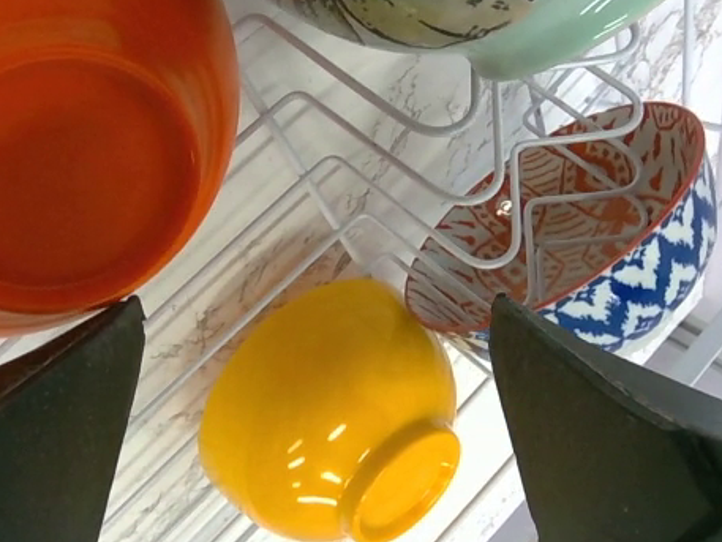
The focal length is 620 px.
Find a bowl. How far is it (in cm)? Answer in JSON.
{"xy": [329, 440], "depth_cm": 20.8}
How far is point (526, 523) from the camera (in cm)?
59.5
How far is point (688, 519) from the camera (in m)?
0.069
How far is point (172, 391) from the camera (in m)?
0.246
